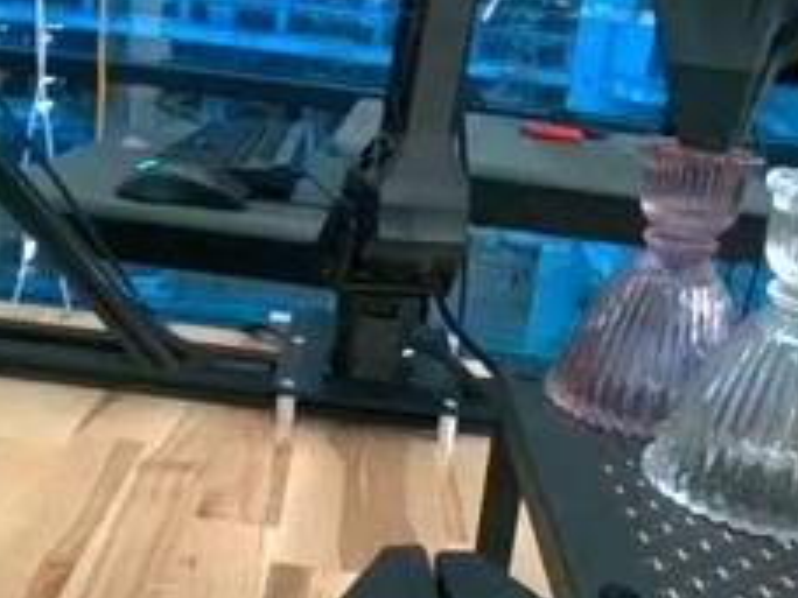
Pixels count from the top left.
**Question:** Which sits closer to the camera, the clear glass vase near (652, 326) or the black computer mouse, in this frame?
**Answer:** the clear glass vase

